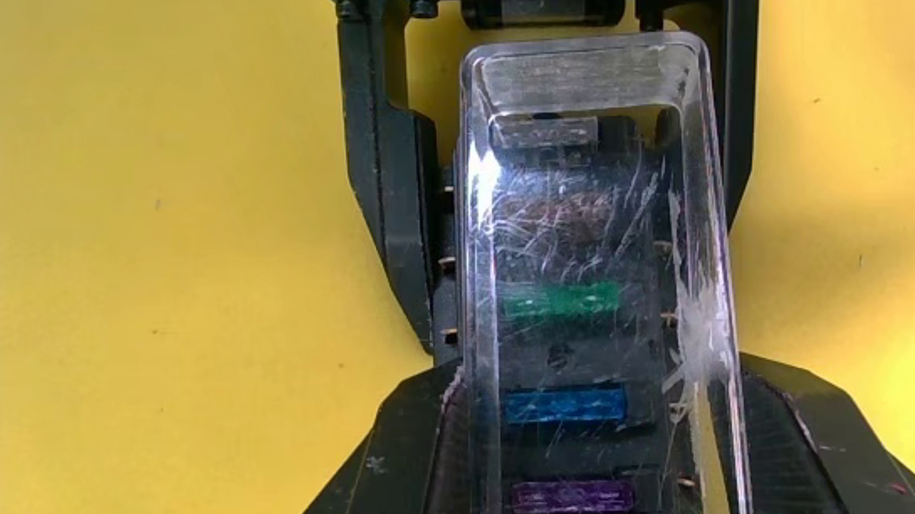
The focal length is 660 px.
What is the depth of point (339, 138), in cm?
14.7
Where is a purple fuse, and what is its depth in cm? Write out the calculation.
Position in the image: (558, 496)
Edge pixels: (511, 499), (633, 495)
Span in pixels = √((633 - 511)² + (499 - 495)²) = 122 px
Actual span ≈ 1.8 cm
Depth = focal length × actual span / span in pixels = 660 × 1.8 / 122 = 9.7 cm
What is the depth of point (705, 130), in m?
0.10
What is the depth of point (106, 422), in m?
0.14
